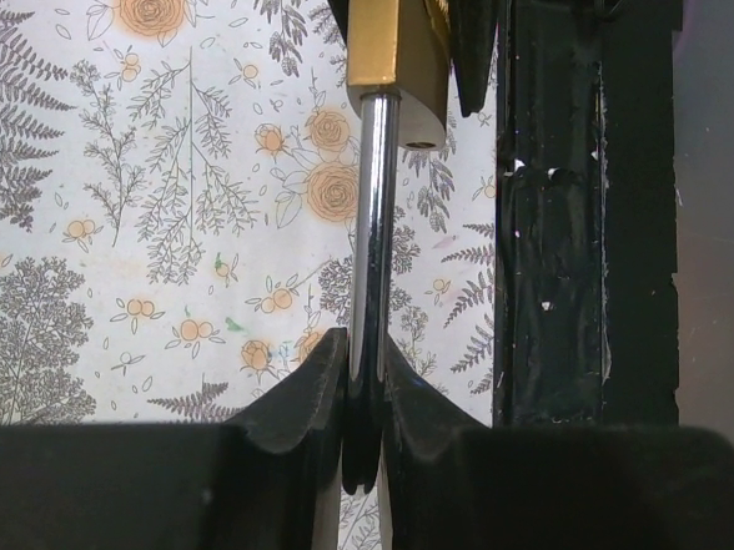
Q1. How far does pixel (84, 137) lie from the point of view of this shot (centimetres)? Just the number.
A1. 30.6

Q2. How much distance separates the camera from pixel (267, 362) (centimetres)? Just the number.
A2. 30.7

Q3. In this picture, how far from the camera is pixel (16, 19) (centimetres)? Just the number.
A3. 30.8

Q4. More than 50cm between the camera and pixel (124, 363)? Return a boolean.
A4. false

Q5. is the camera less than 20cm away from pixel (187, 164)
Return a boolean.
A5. false

